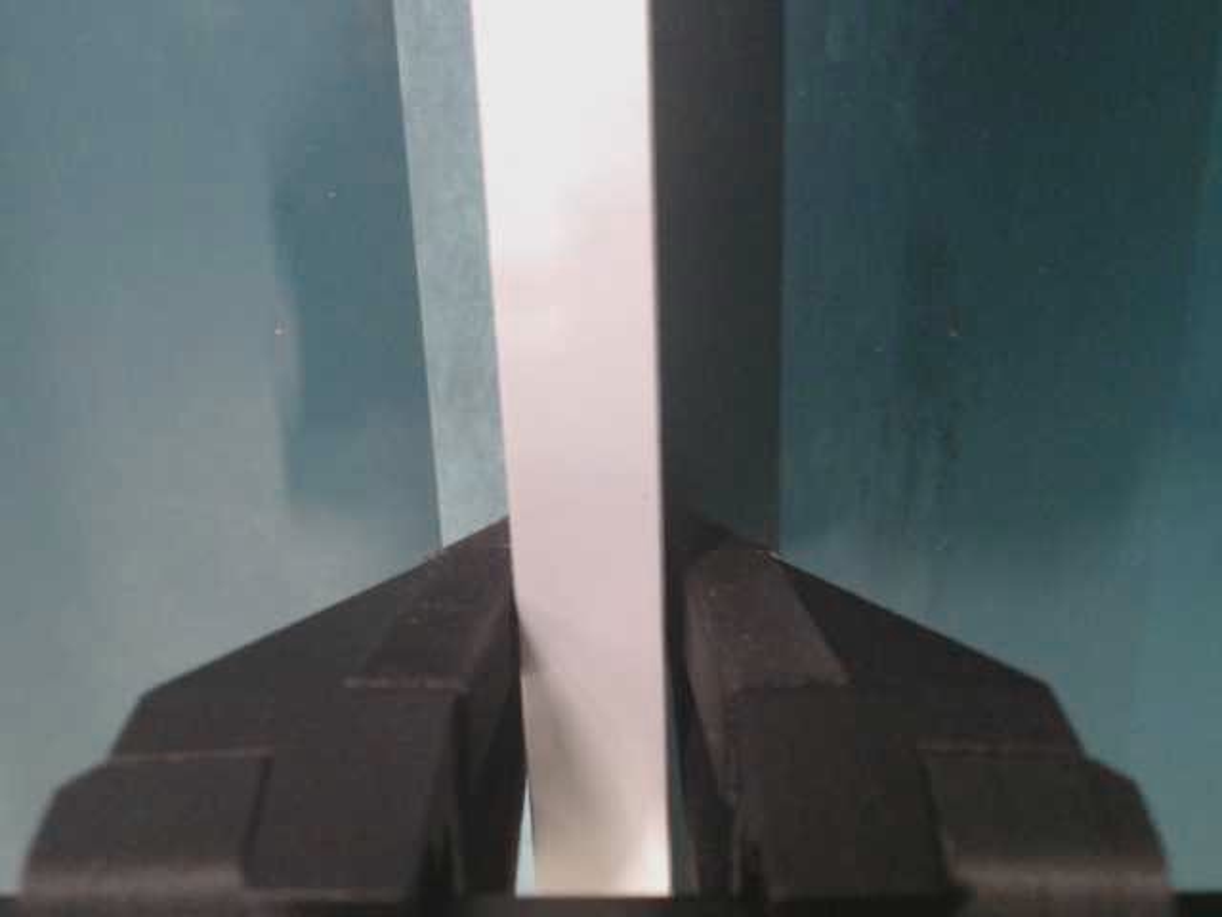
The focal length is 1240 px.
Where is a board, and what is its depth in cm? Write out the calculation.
Location: (575, 287)
Edge pixels: (504, 449), (659, 445)
Apparent size = √((659 − 504)² + (449 − 445)²) = 155 px
True size ≈ 1.4 cm
Depth = focal length × true size / apparent size = 1240 × 1.4 / 155 = 11.2 cm
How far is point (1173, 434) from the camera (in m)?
0.164
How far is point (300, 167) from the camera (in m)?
0.156
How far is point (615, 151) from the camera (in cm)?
10.6
